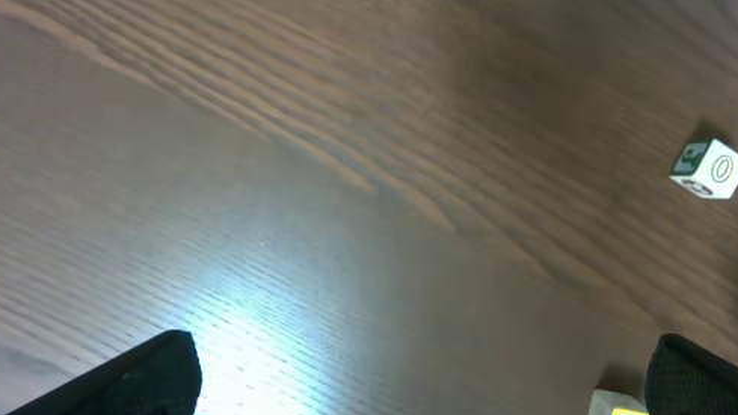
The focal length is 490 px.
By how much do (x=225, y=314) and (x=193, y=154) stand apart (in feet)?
0.354

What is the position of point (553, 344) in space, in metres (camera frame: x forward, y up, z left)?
(0.337, -0.097, -0.130)

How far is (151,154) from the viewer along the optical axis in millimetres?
334

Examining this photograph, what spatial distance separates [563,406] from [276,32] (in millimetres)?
326

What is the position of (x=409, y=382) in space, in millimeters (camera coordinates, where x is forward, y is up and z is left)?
(340, -120, -29)

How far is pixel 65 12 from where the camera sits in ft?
1.087

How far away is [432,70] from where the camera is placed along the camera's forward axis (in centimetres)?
33.1

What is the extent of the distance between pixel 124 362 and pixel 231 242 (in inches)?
10.22

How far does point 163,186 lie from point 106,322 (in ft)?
0.314

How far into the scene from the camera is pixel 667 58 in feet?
1.078

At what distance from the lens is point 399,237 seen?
1.100ft

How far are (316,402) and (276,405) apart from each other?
0.026 m

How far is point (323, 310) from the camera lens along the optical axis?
0.338 m

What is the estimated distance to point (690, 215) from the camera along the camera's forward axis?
1.092 feet

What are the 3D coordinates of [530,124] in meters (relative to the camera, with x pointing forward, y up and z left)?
(0.331, 0.058, -0.113)

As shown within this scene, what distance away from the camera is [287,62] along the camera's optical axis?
331 mm

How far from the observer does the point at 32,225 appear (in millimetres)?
337

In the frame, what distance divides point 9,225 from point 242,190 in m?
0.148
